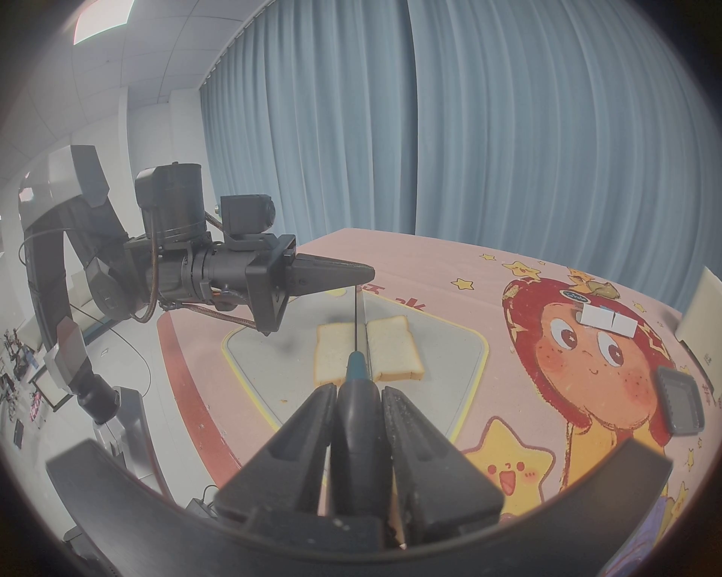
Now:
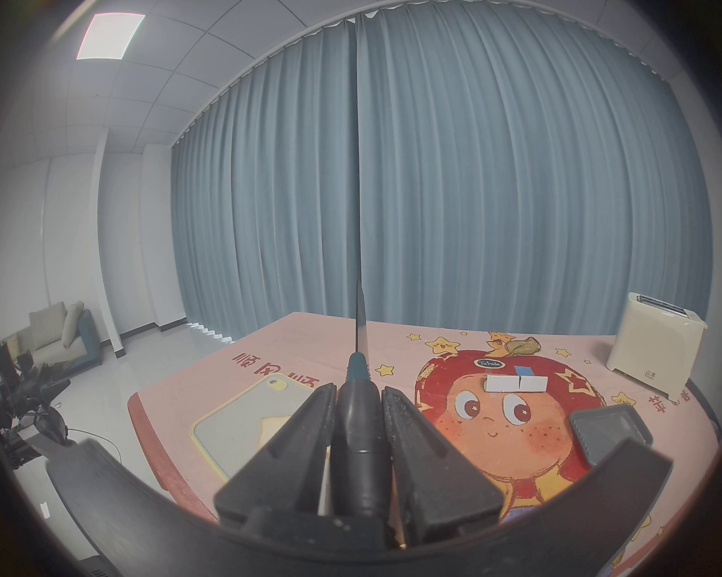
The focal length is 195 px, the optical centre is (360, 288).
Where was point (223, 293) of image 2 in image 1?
hidden
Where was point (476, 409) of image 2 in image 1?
[573, 340]
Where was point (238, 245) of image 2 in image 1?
[280, 172]
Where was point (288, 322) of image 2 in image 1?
[340, 236]
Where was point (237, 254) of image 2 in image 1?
[279, 183]
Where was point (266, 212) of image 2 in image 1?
[309, 134]
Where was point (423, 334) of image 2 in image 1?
[498, 257]
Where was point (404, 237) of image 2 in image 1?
[468, 157]
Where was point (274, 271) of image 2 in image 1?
[319, 197]
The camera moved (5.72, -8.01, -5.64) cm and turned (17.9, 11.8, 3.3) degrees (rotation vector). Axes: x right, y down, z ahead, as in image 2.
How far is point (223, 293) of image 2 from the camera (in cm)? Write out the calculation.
In image 1: hidden, so can't triangulate
Estimated depth ≈ 178.4 cm
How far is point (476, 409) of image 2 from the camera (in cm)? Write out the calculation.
In image 1: (573, 340)
Lens distortion: too large to triangulate
Estimated depth ≈ 24.4 cm
